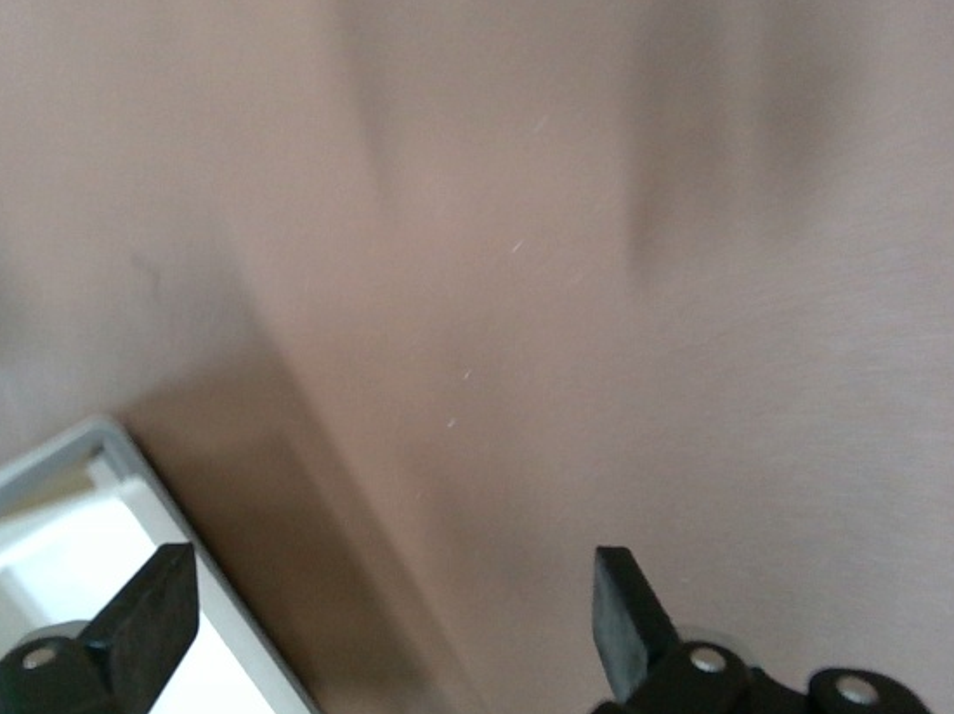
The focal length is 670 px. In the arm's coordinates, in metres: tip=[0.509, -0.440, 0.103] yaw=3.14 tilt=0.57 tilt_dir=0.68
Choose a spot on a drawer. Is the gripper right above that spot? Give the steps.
Drawer: pixel (85, 496)
Going straight down, the gripper lands at: (539, 381)
Error right in the image ≈ -0.243 m
Error up in the image ≈ -0.108 m
Image right, in the arm's axes = (cos(yaw), sin(yaw)) = (cos(3.14), sin(3.14)) = (-1.000, 0.002)
Image up, in the arm's axes = (-sin(yaw), cos(yaw)) = (-0.002, -1.000)
Move = error right × image right + error up × image up = -0.243 × (-1.000, 0.002) + (-0.108) × (-0.002, -1.000) = (0.243, 0.108) m
New position = tip + move = (0.509, -0.440) + (0.243, 0.108) = (0.752, -0.332) m
Distance to move = √(0.243² + 0.108²) = 0.266 m
Lined up (within 0.02 m)? 0.266 ≥ 0.02, so no
